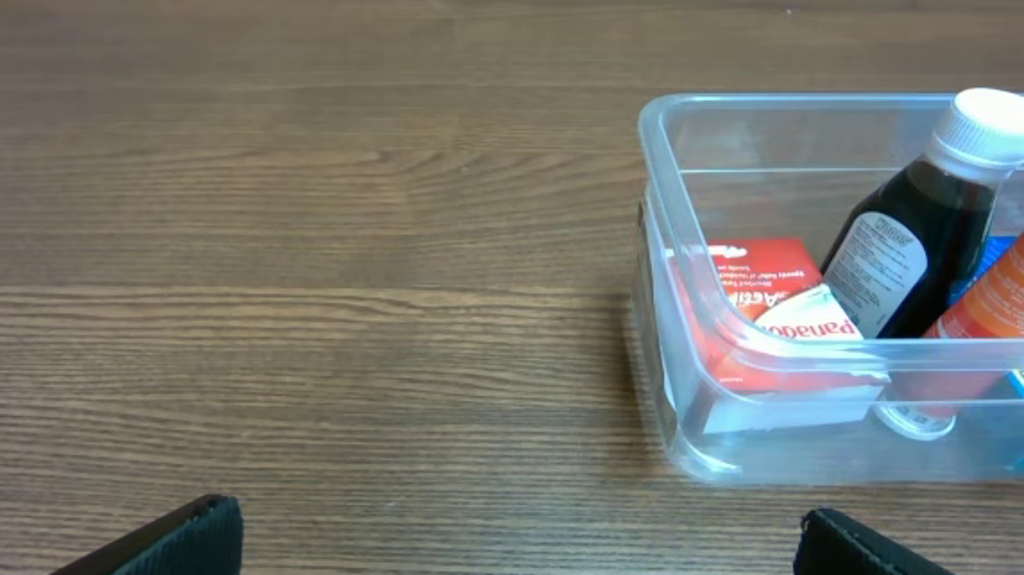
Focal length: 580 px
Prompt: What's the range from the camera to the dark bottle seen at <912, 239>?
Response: 22.7 centimeters

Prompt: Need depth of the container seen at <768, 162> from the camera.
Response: 25.4 centimeters

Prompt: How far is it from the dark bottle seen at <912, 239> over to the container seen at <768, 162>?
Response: 6.5 centimeters

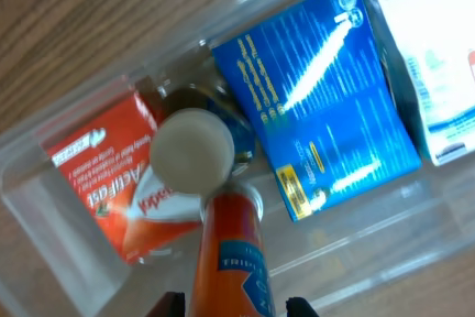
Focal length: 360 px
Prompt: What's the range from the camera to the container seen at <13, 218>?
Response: 26.6 centimeters

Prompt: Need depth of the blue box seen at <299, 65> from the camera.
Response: 18.5 centimeters

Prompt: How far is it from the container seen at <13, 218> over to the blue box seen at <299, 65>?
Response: 23.2 centimeters

